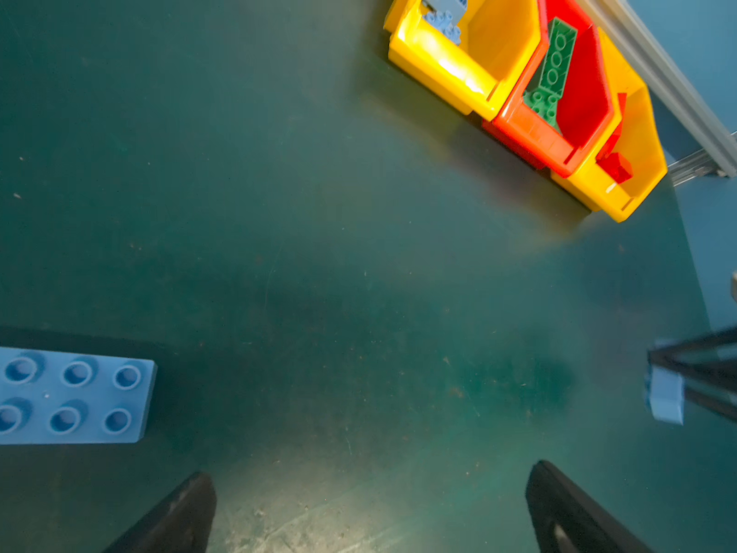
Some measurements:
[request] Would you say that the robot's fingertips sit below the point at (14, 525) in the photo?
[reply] No
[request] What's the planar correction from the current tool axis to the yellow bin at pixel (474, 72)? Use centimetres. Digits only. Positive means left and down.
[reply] (-10.3, -13.6)
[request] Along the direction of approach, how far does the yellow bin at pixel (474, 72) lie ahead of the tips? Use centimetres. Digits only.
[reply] 27.0
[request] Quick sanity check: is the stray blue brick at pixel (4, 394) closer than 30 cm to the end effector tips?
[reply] Yes
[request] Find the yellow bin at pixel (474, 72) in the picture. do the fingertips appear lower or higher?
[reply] Lower
